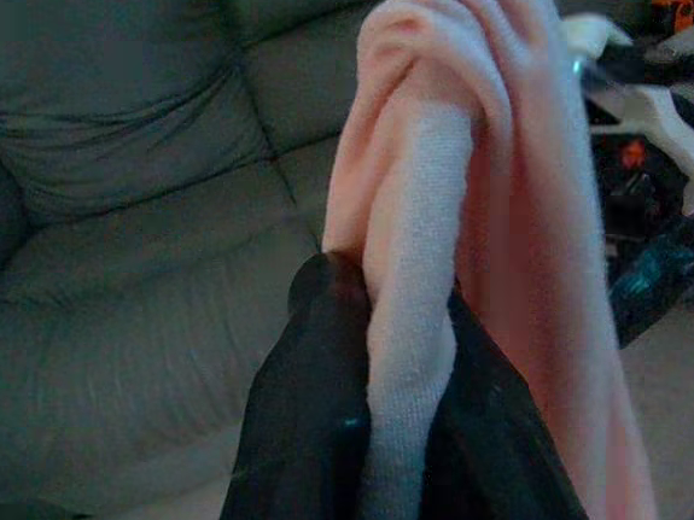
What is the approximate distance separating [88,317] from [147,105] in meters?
0.459

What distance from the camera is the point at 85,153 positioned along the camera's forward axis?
2.969 ft

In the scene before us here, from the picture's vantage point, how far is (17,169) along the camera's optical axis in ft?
2.999

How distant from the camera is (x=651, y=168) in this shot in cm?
20.0

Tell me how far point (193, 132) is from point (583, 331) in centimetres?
97.9

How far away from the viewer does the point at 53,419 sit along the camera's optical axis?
59.2cm

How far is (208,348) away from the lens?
0.625 m

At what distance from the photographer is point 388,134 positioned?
7.3 centimetres

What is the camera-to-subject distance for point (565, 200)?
0.079 metres

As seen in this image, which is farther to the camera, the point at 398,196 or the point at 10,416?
the point at 10,416

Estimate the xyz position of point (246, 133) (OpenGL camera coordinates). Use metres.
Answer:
(-0.212, 0.266, -1.004)

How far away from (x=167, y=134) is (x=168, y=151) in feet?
0.110

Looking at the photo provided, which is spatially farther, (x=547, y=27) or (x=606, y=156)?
(x=606, y=156)

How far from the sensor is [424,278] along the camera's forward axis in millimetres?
61

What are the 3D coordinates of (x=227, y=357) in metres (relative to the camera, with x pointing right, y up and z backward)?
(-0.157, -0.127, -0.627)

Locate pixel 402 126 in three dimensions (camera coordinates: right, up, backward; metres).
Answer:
(0.008, 0.019, -0.070)

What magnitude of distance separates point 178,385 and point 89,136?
0.559 m

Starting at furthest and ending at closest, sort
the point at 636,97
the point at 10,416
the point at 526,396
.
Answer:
1. the point at 10,416
2. the point at 636,97
3. the point at 526,396

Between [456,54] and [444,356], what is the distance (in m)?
0.041

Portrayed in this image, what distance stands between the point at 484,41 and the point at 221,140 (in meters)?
0.973

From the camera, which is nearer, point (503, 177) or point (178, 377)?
point (503, 177)

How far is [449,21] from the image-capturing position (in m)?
0.067

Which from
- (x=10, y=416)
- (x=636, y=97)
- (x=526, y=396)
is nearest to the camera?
(x=526, y=396)
